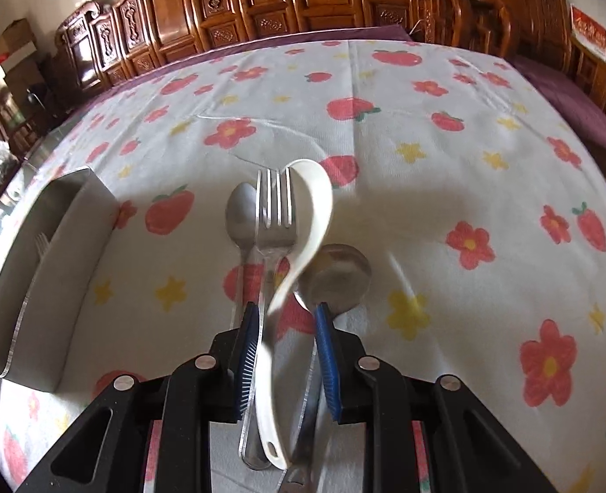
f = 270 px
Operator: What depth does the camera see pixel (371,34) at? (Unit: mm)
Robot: ~704 millimetres.
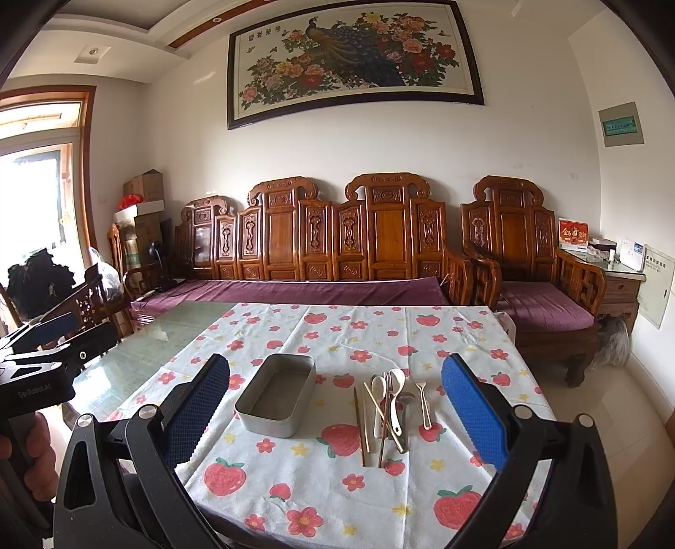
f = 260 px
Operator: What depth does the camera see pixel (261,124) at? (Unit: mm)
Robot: ~1560 millimetres.
